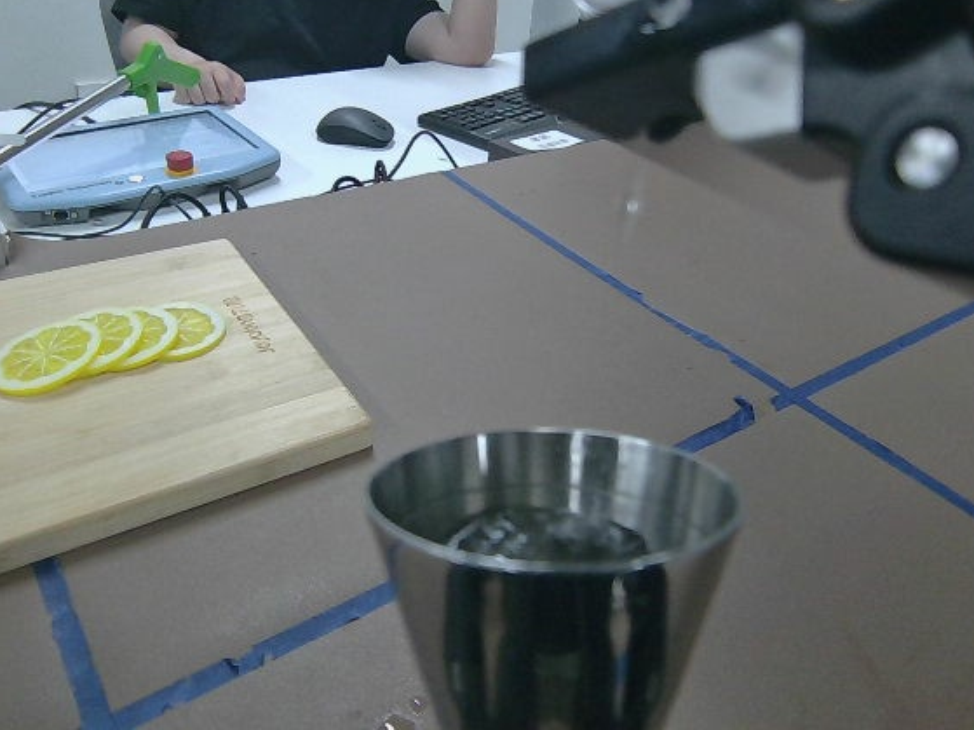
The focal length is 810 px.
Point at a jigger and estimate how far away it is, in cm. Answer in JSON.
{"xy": [553, 574], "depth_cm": 9.0}
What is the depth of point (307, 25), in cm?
144.2
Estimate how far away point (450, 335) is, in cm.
52.4
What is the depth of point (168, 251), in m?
0.56
